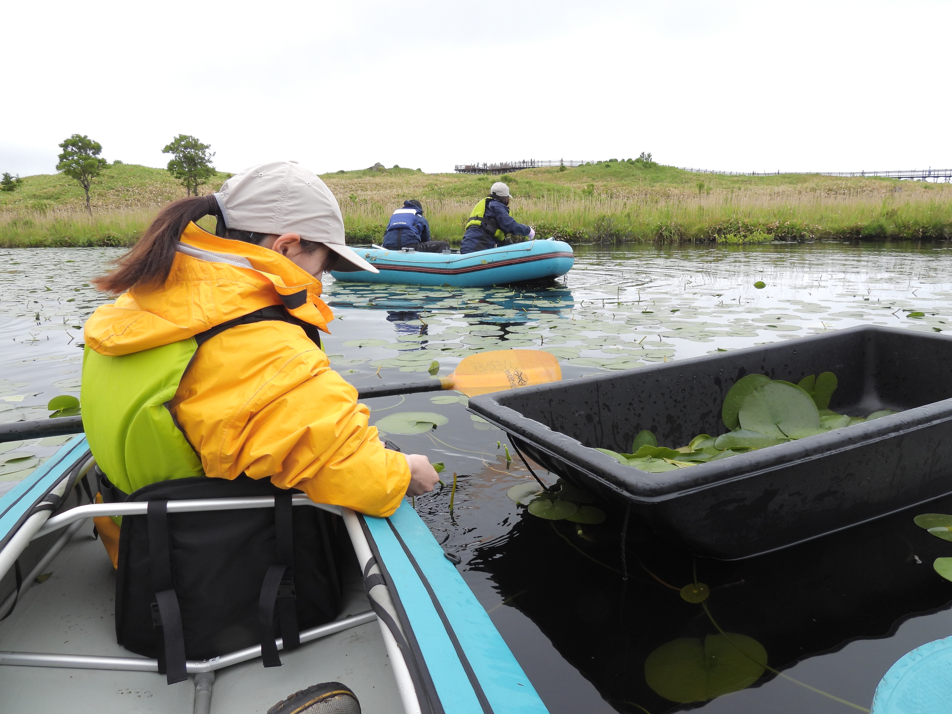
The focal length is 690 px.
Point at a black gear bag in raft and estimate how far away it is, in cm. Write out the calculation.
Position in the image: (223, 573)
Edge pixels: (116, 592), (348, 545)
Size in pixels = sqrt((348 - 116)^2 + (592 - 545)^2) = 237 px
Physical size: about 42.7 cm
Depth = focal length * physical size / size in pixels = 690 * 42.7 / 237 = 124.3 cm
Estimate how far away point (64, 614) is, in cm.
143.4
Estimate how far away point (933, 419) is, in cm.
178.7
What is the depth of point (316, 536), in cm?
131.6
